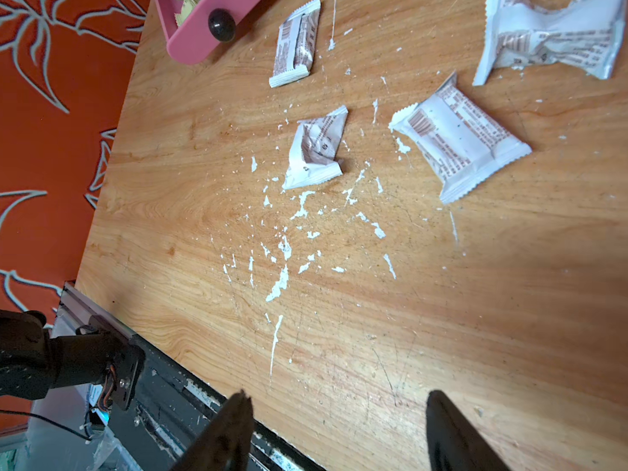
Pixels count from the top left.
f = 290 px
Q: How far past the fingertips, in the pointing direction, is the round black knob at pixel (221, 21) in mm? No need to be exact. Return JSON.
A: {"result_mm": 350}
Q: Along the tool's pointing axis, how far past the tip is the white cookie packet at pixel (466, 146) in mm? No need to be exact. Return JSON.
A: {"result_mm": 123}
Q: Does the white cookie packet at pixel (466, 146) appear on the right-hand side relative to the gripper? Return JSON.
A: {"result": true}
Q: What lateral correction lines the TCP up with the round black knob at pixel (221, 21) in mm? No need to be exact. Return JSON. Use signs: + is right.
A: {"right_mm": -140}
